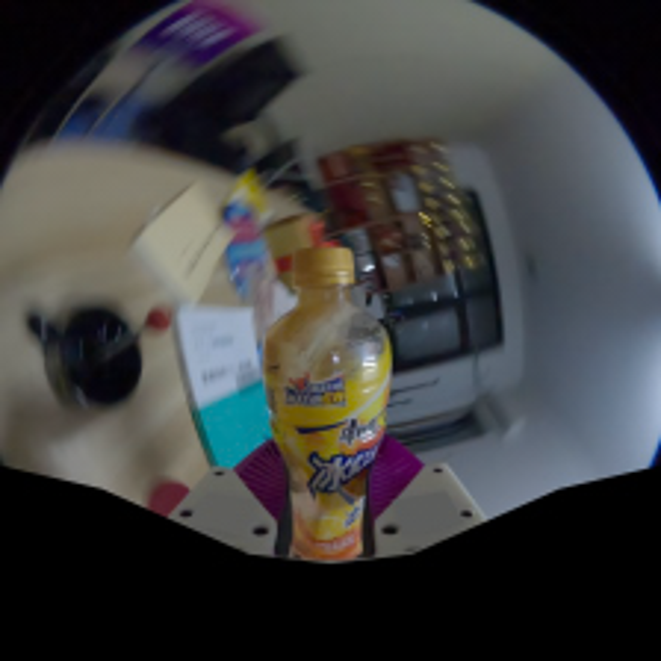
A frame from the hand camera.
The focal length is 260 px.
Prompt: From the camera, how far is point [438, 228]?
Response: Maybe 284.5 centimeters.

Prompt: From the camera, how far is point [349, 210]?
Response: Maybe 288.8 centimeters.

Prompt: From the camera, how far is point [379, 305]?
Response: Maybe 346.8 centimeters.

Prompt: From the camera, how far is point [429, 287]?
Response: Maybe 329.9 centimeters.

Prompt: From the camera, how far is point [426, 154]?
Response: Maybe 254.9 centimeters.

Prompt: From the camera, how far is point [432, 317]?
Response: Maybe 342.5 centimeters.

